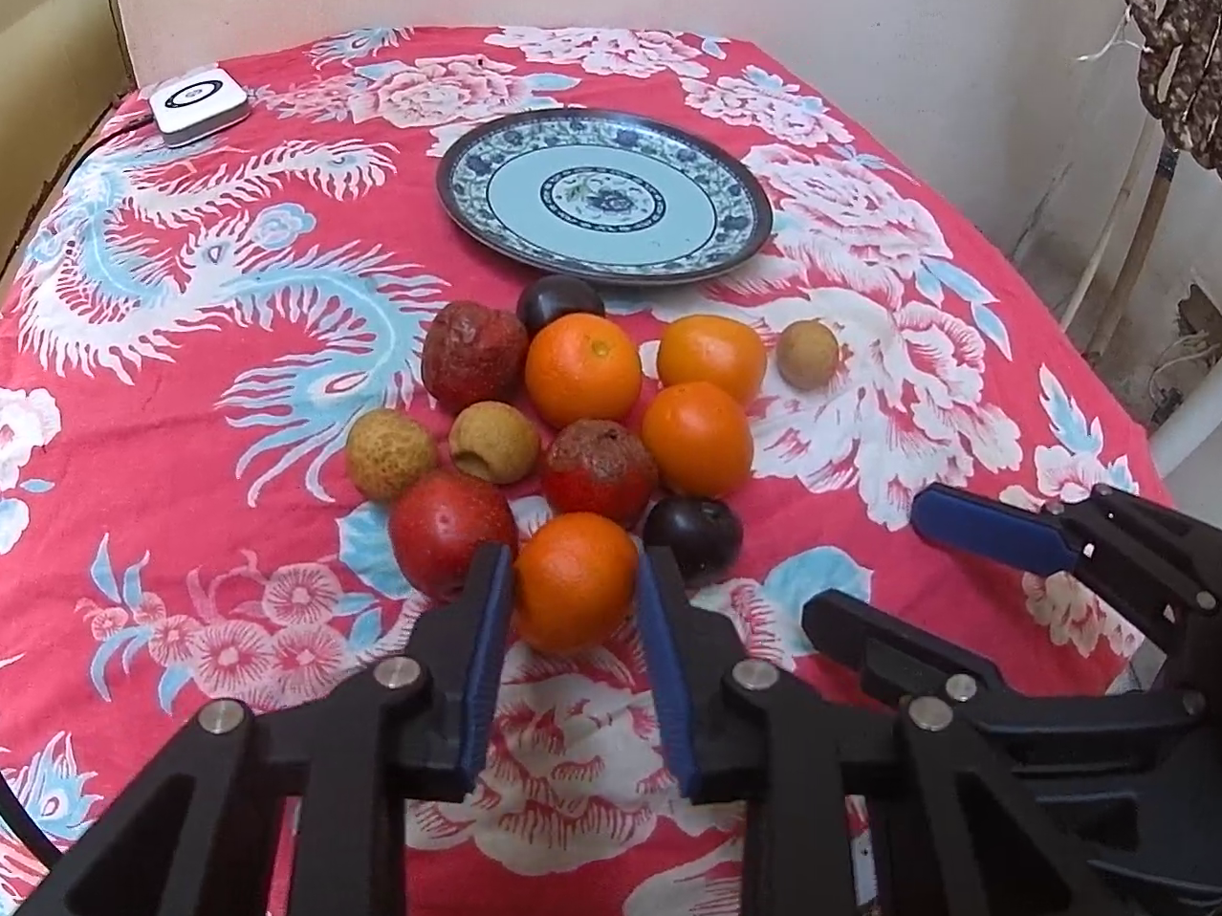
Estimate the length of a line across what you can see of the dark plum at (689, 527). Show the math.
Physical size ≈ 2.5 cm
Edges: (659, 501), (732, 565)
Size in the image = √((732 - 659)² + (565 - 501)²) = 97 px
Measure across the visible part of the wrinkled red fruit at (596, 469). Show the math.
Physical size ≈ 3.0 cm
Edges: (545, 458), (657, 482)
Size in the image = √((657 - 545)² + (482 - 458)²) = 115 px
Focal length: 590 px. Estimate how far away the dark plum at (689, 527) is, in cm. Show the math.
Depth = focal length × physical size / size in the image = 590 × 2.5 / 97 = 15.2 cm
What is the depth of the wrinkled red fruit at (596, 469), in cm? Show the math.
Depth = focal length × physical size / size in the image = 590 × 3.0 / 115 = 15.4 cm
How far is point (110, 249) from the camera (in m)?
0.212
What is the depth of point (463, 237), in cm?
22.9
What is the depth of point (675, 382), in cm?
17.4
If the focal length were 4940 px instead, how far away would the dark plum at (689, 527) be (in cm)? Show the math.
Depth = focal length × physical size / size in the image = 4940 × 2.5 / 97 = 127.3 cm
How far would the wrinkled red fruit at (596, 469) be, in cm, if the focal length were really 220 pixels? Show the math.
Depth = focal length × physical size / size in the image = 220 × 3.0 / 115 = 5.7 cm
